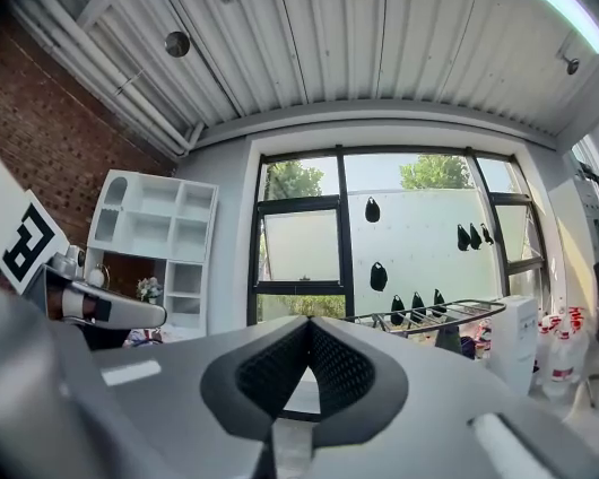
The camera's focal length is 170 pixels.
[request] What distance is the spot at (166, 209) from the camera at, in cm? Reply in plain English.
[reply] In camera coordinates, the spot at (166, 209) has a depth of 122.1 cm.
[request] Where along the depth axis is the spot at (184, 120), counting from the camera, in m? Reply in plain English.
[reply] The camera is separated from the spot at (184, 120) by 1.613 m.
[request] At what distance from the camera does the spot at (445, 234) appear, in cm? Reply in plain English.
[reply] The spot at (445, 234) sits 132.6 cm from the camera.
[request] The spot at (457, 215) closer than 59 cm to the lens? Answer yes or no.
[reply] No
